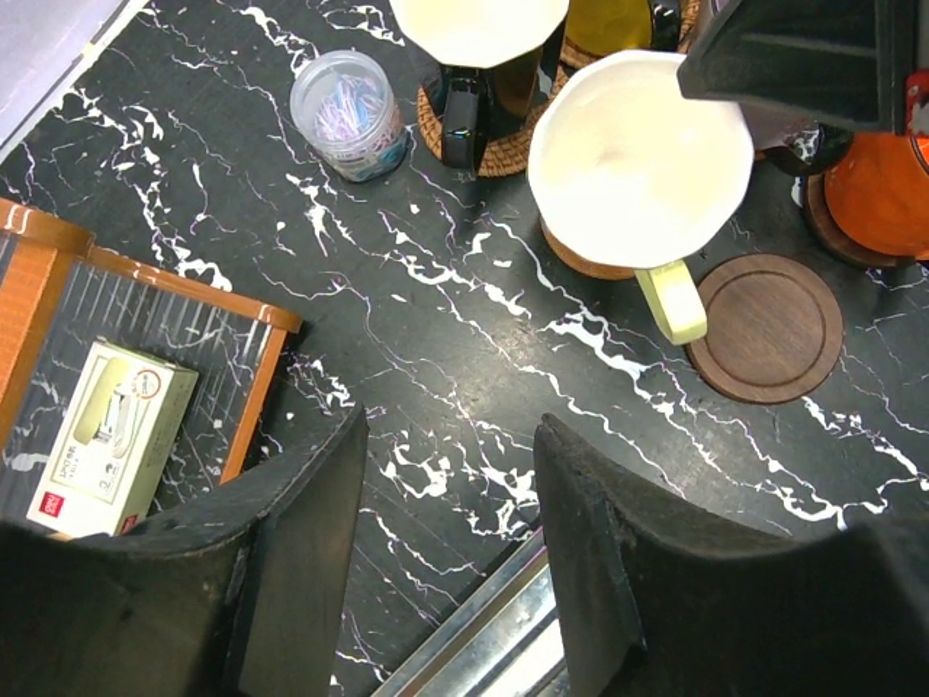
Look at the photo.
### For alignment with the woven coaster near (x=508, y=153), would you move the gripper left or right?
Right, I think.

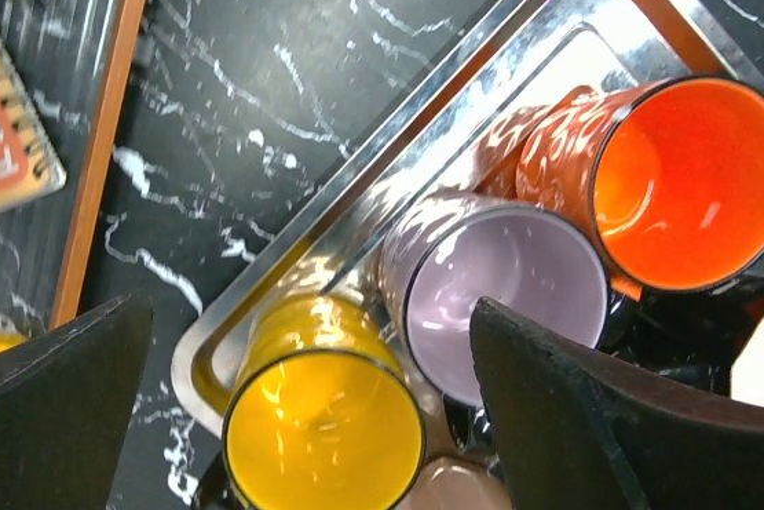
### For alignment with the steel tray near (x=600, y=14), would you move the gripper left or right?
Right, I think.

